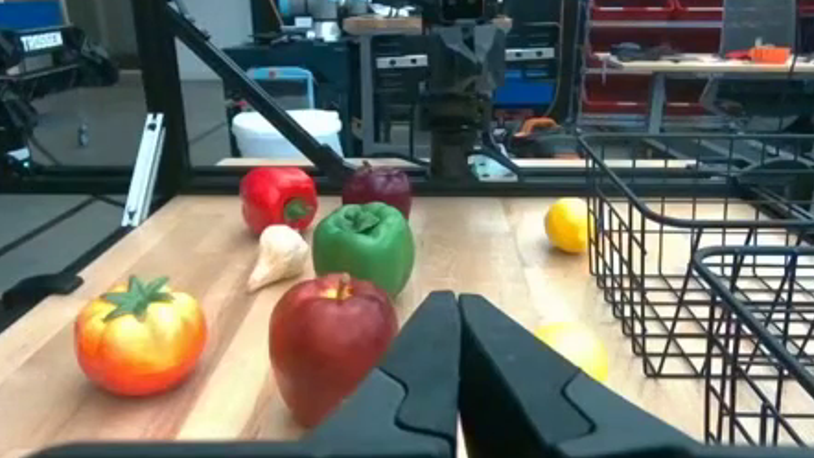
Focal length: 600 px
If I crop a thin strip at a time from the right side, which of the red apple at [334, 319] or the lemon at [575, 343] stays in the picture longer?
the red apple
Nudge the lemon a little rightward in the picture: are the red apple and the lemon then closer together or further apart?
further apart
